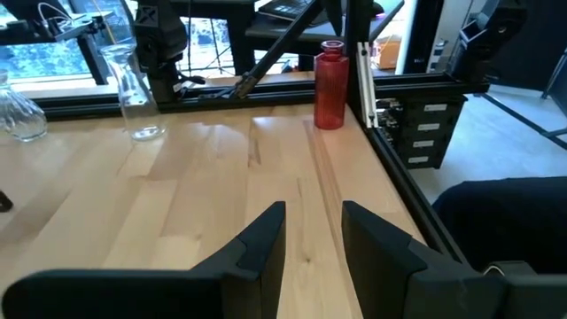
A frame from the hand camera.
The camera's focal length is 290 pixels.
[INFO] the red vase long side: 14 centimetres
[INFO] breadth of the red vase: 5 centimetres
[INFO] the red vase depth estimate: 43 centimetres
